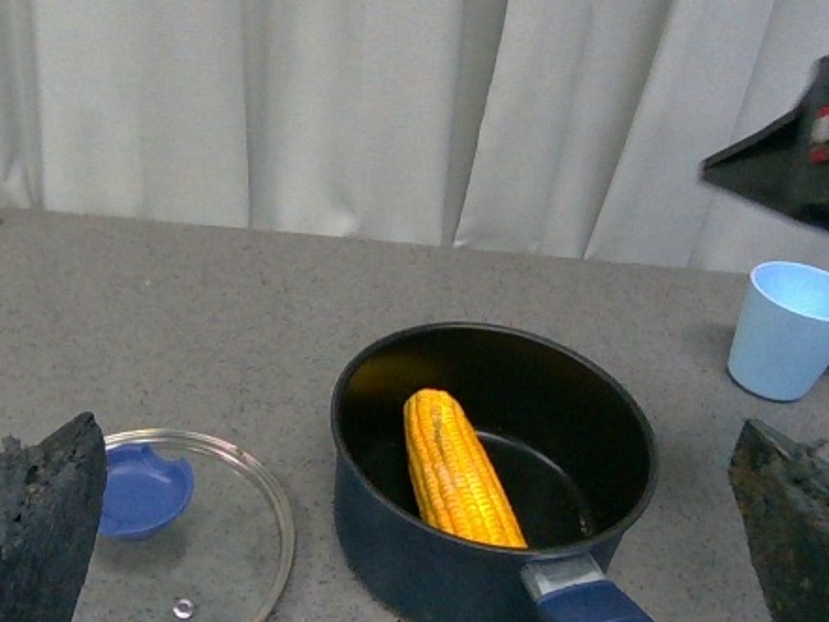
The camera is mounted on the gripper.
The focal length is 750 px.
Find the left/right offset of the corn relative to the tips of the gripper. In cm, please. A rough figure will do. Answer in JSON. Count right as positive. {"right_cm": 5}
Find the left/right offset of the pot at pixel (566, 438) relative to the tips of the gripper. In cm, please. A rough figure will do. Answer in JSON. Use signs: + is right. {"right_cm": 13}
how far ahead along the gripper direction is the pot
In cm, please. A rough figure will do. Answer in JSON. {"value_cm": 27}
